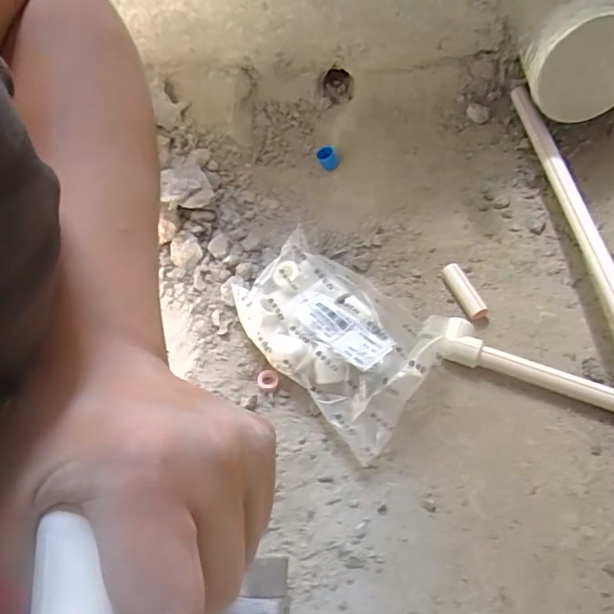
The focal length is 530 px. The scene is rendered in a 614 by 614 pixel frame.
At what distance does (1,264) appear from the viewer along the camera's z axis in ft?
0.50

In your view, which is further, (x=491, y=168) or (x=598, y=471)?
(x=491, y=168)

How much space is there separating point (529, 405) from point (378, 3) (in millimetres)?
476

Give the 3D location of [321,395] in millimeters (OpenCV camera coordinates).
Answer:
(15, 87, 509)

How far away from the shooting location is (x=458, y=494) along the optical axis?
471 mm

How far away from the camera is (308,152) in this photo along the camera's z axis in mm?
706

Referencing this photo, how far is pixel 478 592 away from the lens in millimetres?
431

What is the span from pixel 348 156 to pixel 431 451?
390 millimetres

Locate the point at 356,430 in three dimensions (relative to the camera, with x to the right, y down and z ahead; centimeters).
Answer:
(4.6, 11.5, 48.4)

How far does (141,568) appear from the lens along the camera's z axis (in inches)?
5.59

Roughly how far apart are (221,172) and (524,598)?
1.838ft

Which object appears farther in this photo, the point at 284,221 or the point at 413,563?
the point at 284,221

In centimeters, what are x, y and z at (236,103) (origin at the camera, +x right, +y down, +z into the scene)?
(-8.8, -25.7, 69.4)

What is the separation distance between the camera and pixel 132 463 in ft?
0.48

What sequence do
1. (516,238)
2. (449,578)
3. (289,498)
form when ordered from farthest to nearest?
(516,238) → (289,498) → (449,578)

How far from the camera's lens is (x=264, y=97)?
732mm

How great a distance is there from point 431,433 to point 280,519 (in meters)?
0.17

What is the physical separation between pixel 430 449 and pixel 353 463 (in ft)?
0.24

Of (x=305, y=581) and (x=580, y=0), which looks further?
(x=580, y=0)

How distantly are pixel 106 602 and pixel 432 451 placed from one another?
390 millimetres

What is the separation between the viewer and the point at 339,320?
53.0cm

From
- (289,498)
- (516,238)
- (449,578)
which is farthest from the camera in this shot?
(516,238)

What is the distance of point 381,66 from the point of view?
2.254ft
